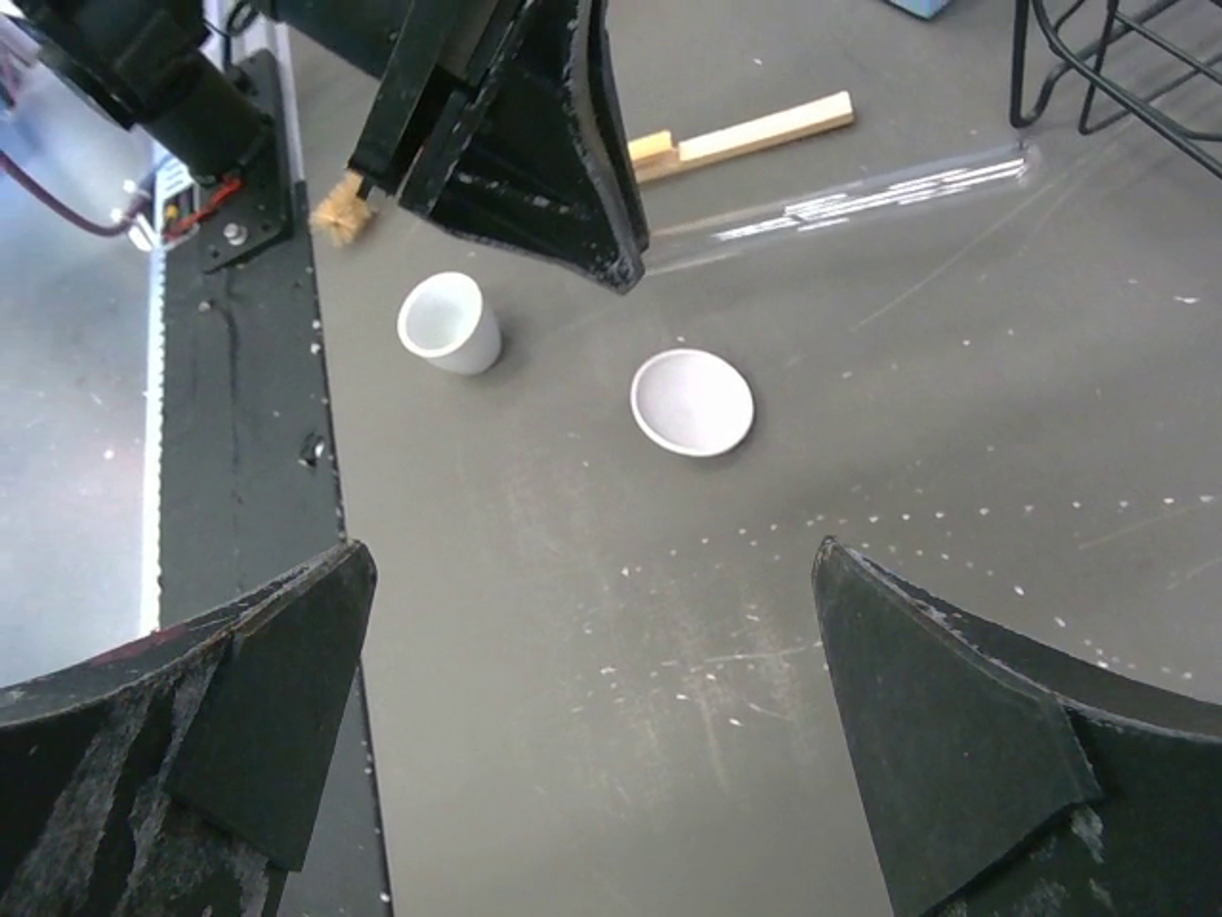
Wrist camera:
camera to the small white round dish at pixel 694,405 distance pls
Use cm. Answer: 32.6 cm.
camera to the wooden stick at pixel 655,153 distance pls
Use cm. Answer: 37.7 cm.
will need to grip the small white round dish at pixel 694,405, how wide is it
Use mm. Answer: 53 mm.
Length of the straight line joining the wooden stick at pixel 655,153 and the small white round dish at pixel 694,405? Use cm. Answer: 14.2 cm.
